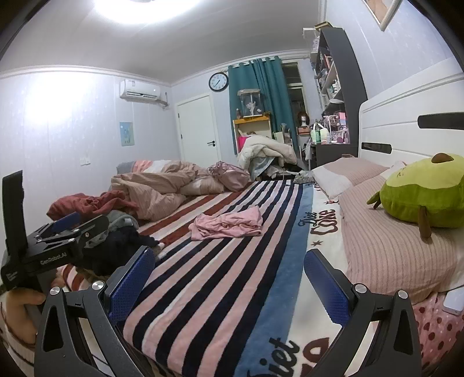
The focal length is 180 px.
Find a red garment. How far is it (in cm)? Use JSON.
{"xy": [90, 207], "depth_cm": 31.8}
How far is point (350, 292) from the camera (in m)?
0.06
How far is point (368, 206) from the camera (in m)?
0.47
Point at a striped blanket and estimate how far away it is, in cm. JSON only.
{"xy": [226, 306], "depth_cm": 32.6}
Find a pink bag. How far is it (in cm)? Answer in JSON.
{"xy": [234, 177], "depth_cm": 125.6}
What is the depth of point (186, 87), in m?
3.27
